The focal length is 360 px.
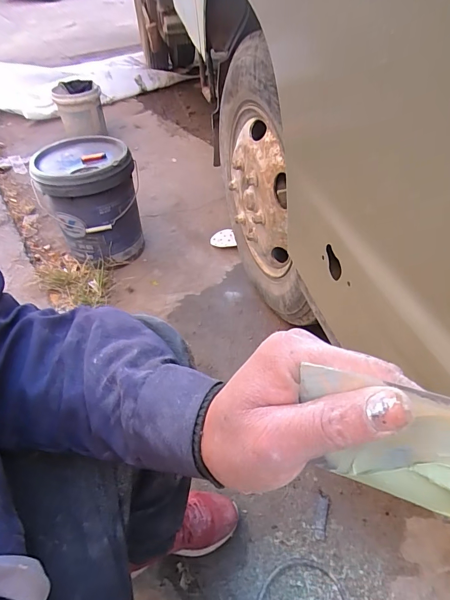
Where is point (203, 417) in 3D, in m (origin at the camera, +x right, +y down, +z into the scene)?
(-0.013, 0.071, 0.220)

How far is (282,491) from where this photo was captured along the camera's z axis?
78.9cm

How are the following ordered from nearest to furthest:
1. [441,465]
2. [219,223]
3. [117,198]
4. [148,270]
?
[441,465]
[117,198]
[148,270]
[219,223]

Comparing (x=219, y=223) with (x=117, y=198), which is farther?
(x=219, y=223)

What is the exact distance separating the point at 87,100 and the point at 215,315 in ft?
5.73

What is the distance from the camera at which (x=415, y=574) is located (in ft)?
2.24

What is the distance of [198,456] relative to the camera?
221 mm

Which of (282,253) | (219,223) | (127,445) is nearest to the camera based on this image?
(127,445)

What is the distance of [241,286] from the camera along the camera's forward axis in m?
1.23

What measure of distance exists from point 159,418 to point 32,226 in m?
1.60

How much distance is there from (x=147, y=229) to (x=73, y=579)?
1348 mm

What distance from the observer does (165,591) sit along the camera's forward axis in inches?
25.61

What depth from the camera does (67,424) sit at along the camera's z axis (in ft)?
0.91

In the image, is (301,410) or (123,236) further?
(123,236)

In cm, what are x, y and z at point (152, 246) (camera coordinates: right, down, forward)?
(-29.1, -21.6, 146.4)

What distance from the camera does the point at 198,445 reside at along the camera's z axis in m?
0.22

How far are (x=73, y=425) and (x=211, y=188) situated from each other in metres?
1.69

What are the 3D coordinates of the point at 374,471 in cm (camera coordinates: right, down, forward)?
(8.0, 9.2, 19.6)

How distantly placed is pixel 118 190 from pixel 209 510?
0.96m

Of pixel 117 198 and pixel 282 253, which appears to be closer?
pixel 282 253

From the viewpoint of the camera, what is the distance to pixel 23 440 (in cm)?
30.2

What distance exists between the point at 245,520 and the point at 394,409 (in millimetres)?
725

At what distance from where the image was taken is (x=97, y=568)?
0.33 m
